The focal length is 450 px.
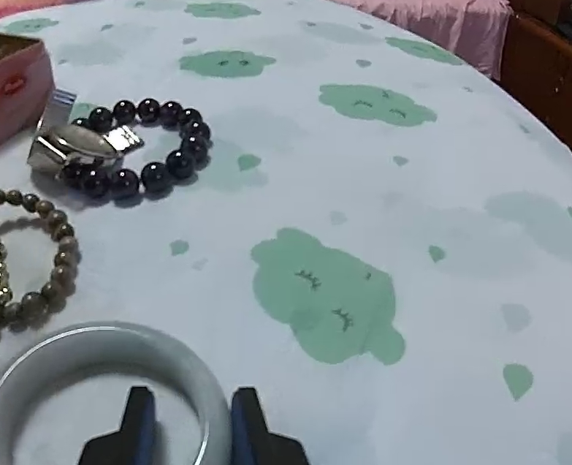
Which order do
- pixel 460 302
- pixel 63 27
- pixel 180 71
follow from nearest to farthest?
pixel 460 302, pixel 180 71, pixel 63 27

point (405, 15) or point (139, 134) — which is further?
point (405, 15)

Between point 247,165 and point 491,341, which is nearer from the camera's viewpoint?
point 491,341

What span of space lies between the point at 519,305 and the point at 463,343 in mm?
34

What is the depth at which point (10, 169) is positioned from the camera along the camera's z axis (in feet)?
0.66

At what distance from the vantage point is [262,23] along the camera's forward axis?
1.156 feet

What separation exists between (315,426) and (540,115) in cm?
154.8

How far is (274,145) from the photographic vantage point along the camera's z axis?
0.732ft

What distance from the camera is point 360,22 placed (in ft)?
1.22

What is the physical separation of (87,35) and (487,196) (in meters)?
0.33

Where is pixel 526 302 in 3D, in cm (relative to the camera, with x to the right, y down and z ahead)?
(9.5, 2.3, 15.6)

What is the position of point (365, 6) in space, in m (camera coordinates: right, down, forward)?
(0.240, -0.599, 1.083)

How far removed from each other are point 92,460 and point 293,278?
0.10 metres

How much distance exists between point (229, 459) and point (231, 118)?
185 millimetres

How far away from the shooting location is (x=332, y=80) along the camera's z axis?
0.926 feet

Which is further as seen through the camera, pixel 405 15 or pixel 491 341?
pixel 405 15

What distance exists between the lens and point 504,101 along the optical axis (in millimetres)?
281

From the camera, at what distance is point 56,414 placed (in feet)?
0.37

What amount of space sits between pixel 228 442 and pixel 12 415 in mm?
66

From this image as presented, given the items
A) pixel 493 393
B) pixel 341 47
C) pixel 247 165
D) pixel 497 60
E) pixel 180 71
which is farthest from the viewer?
pixel 497 60

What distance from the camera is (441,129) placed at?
24.6 cm

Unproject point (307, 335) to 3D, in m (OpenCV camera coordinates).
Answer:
(0.007, 0.033, 0.143)

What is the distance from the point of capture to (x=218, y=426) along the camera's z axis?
10.5 cm
